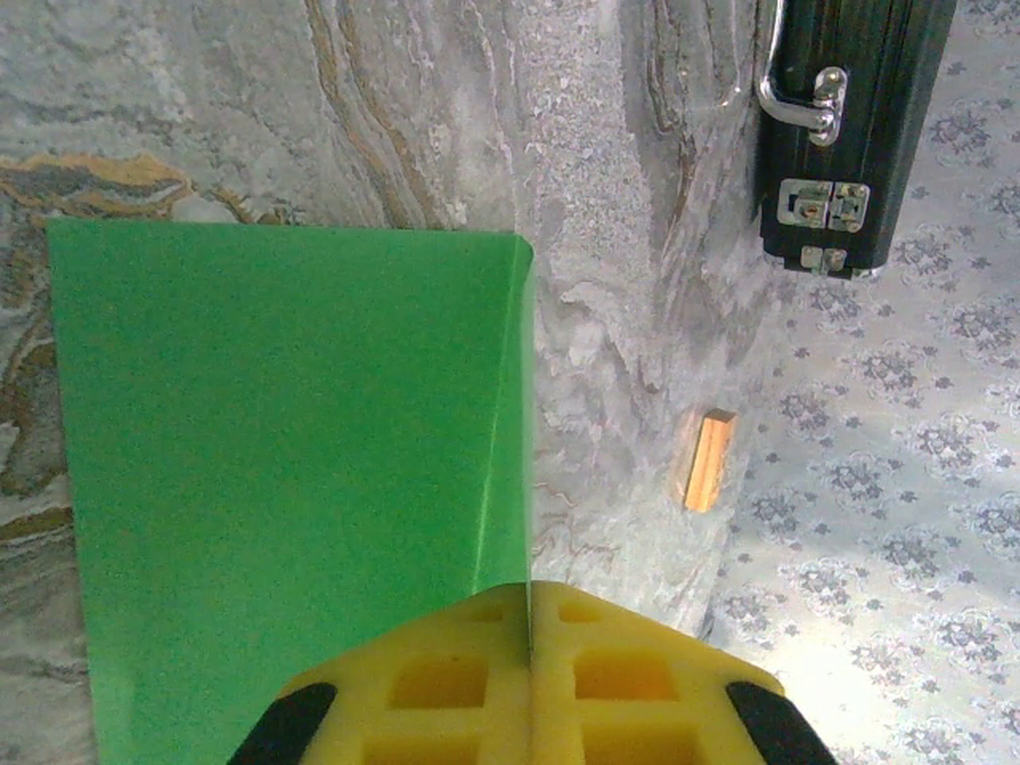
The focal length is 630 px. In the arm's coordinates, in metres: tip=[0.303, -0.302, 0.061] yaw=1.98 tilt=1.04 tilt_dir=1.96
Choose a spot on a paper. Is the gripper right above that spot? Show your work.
Paper: pixel (287, 448)
Going straight down, the gripper lands at: (327, 527)
Error right in the picture: about -0.004 m
Error up in the picture: about 0.019 m
Picture right, in the arm's axes = (cos(yaw), sin(yaw)) = (cos(1.98), sin(1.98)) = (-0.398, 0.917)
Picture up, in the arm's axes = (-sin(yaw), cos(yaw)) = (-0.917, -0.398)
Move = error right * picture right + error up * picture up = -0.004 * (-0.398, 0.917) + 0.019 * (-0.917, -0.398) = (-0.016, -0.011) m
Goal = tip + move = (0.303, -0.302) + (-0.016, -0.011) = (0.287, -0.313) m
Length of the move = sqrt((-0.016)^2 + (-0.011)^2) = 0.019 m
Lined up (within 0.02 m)? 0.019 < 0.02, so yes
